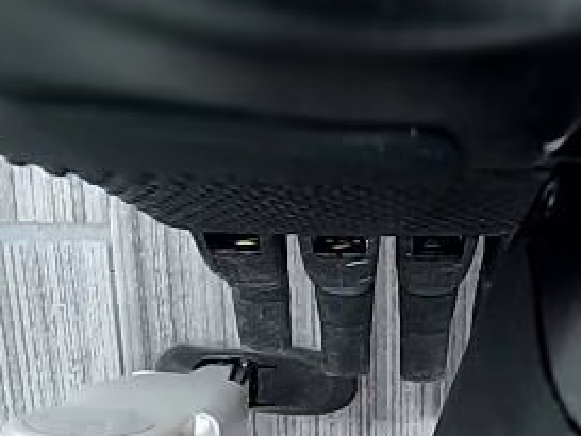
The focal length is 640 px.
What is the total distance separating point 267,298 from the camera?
0.169 m

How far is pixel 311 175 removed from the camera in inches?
2.76

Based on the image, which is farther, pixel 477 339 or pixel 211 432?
pixel 211 432

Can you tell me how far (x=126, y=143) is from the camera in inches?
2.49

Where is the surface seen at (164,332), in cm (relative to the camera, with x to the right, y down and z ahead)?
(-11.4, 10.7, 62.0)

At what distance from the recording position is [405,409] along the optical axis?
1.990ft

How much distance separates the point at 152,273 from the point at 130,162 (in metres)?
0.565

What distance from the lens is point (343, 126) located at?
5.7 cm

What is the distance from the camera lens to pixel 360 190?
2.95 inches

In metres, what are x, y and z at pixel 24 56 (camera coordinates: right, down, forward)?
(-0.019, -0.011, 0.055)

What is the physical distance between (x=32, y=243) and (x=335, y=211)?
0.589 m

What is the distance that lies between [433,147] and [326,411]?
22.42 inches

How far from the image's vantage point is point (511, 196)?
75 millimetres

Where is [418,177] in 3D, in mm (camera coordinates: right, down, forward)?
(13, -4, 67)

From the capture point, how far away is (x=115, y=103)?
5.7cm

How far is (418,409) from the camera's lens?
0.606m

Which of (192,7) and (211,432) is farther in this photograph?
(211,432)

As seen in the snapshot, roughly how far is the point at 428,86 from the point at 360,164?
0.045 ft

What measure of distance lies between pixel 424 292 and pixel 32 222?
0.543m

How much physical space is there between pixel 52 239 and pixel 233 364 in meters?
0.193

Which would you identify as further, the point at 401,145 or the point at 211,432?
the point at 211,432
